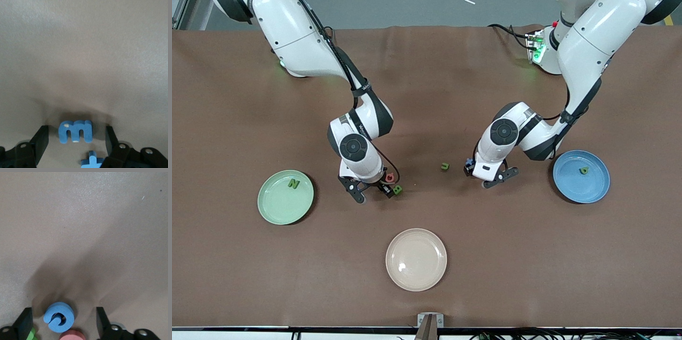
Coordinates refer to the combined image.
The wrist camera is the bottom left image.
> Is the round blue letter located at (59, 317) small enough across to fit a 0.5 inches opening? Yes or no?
No.
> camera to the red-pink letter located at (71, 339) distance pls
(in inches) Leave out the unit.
6.2
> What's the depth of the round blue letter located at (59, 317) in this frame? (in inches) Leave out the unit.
6.1
